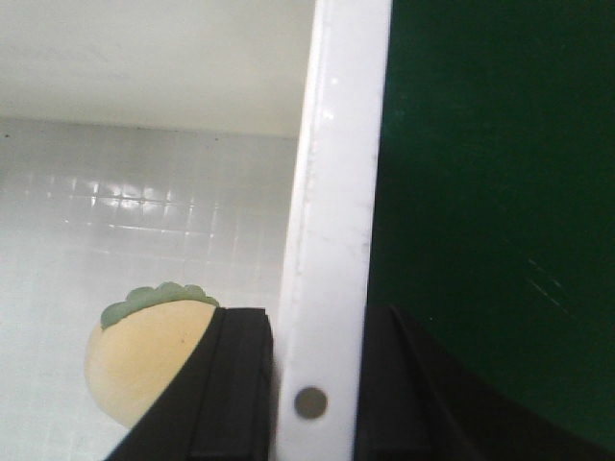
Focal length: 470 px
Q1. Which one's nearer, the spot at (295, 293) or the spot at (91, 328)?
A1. spot at (295, 293)

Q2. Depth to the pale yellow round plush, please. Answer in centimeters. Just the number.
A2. 26.1

